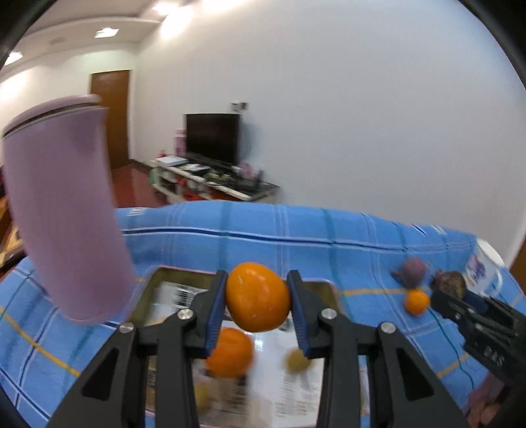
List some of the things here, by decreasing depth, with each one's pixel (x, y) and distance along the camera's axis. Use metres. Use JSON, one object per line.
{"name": "brown wooden door", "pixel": [112, 87], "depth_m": 2.401}
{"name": "pink bottle", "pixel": [179, 150], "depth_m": 2.079}
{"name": "white tv stand", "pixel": [179, 185], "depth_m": 1.909}
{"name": "black television", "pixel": [214, 136], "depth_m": 1.654}
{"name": "yellow-green fruit", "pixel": [296, 362], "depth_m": 0.147}

